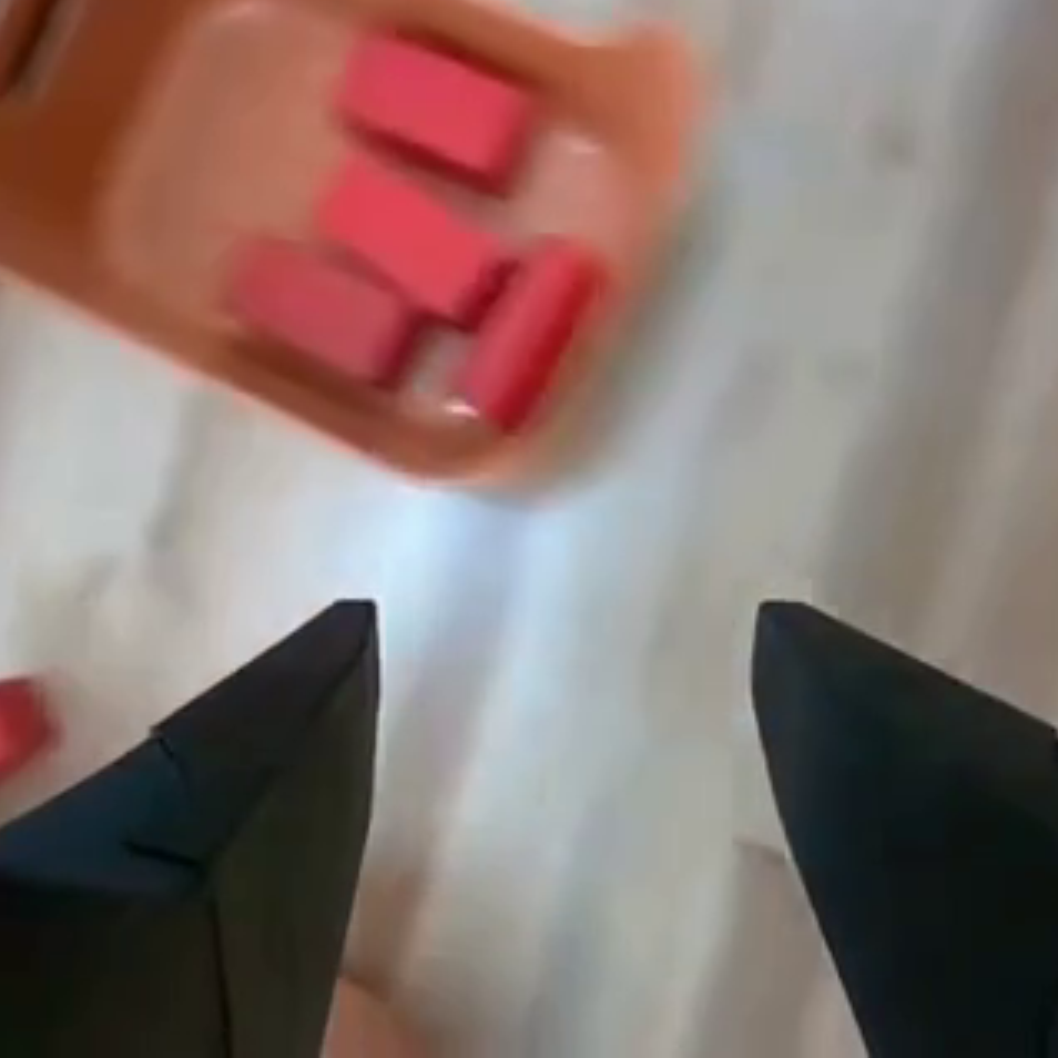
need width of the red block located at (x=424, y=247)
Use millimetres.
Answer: Around 29 millimetres across.
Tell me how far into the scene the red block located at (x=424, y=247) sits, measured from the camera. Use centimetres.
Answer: Close to 34.1 centimetres.
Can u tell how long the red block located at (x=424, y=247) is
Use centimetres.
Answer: I'd say 6.1 centimetres.
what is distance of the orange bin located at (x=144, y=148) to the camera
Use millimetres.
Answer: Depth: 384 millimetres.
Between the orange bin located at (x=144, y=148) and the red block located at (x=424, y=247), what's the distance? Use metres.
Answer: Close to 0.120 metres.
